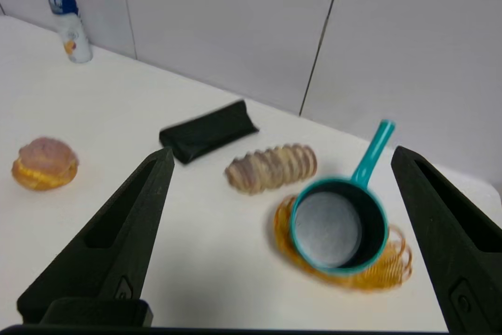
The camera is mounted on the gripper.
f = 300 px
At what distance from the camera does the white table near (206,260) appear? Use a full sentence. -> The white table lies at roughly 40.0 cm from the camera.
Depth to the white bottle, please. Use a full sentence. -> The camera is separated from the white bottle by 61.8 cm.
The striped bread roll — real length? Use a full sentence. -> Tip to tip, the striped bread roll measures about 15.3 cm.
What depth does the camera see the striped bread roll at? Use a full sentence. -> In camera coordinates, the striped bread roll has a depth of 47.1 cm.
How about the striped bread roll, does it exceed 10 cm across? Yes or no? -> No.
Report the point-to-point distance between the teal saucepan near (336,231) and the black folded pouch near (208,130). Reply in plain English. -> Straight-line distance, the teal saucepan to the black folded pouch: 27.4 cm.
